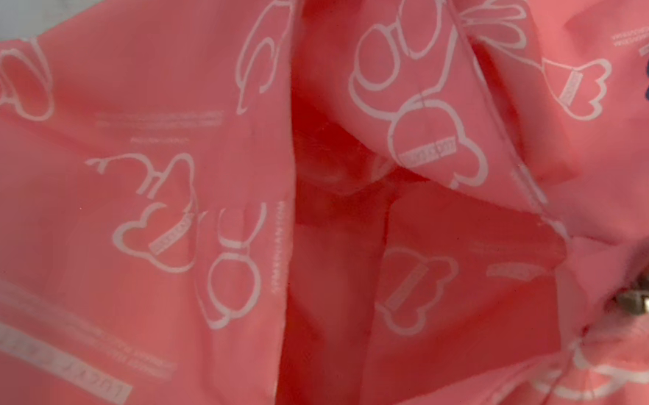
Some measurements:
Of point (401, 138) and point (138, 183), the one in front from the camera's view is point (401, 138).
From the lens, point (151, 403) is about 17 cm away.
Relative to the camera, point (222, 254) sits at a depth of 18 cm.
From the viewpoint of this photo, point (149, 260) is 20 cm away.
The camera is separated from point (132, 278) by 20 cm.
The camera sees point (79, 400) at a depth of 18 cm.
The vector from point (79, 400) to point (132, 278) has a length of 4 cm.
